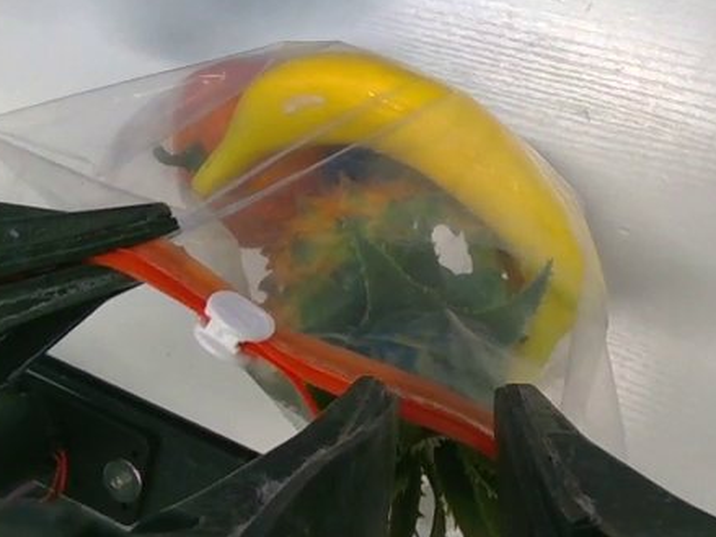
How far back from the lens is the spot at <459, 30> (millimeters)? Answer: 369 mm
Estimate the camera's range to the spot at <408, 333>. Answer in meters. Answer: 0.184 m
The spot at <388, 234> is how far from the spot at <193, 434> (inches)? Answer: 11.9 in
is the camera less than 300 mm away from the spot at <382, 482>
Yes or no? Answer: yes
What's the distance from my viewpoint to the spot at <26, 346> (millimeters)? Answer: 190 mm
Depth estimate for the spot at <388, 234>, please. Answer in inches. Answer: 8.4 in
